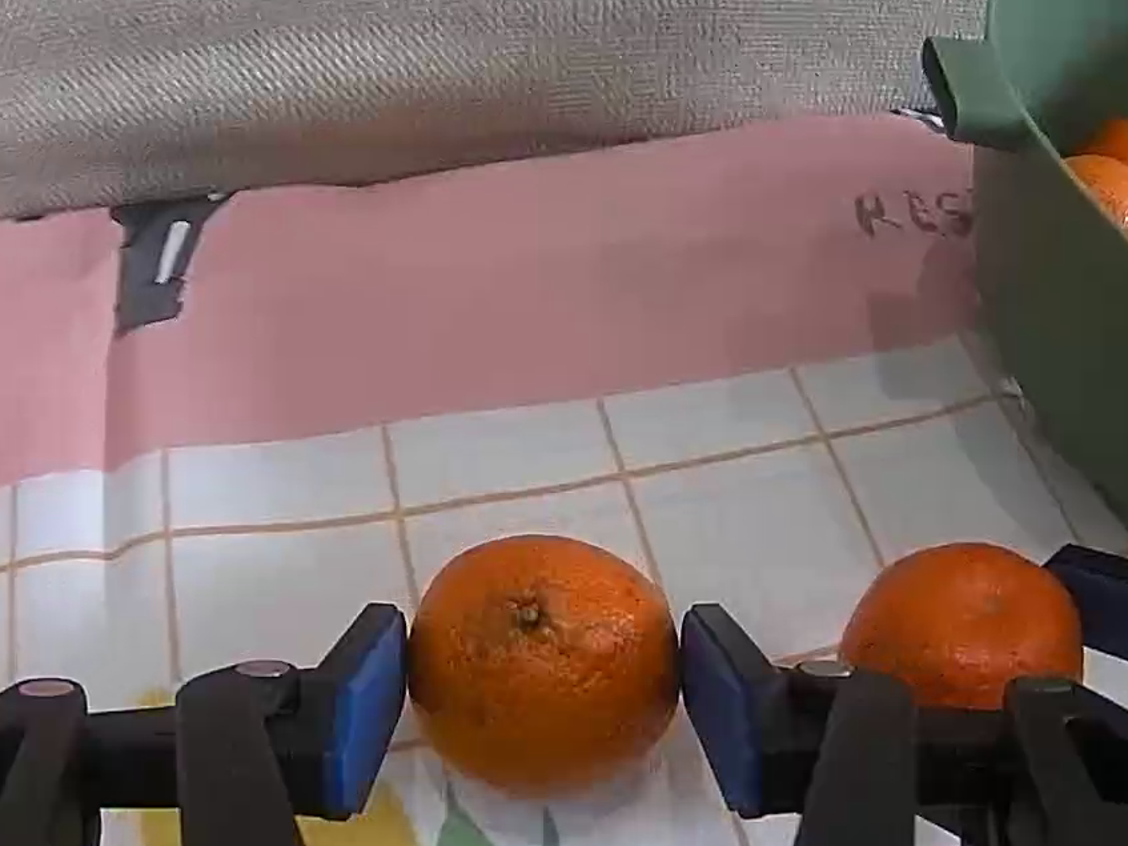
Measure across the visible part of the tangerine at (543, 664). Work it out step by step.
Physical size ≈ 3.9 cm
Edges: (543, 536), (543, 794)
Size in the image = 794 - 536 = 258 px
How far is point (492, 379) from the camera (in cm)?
23.1
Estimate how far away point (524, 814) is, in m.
0.172
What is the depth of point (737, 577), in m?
0.203
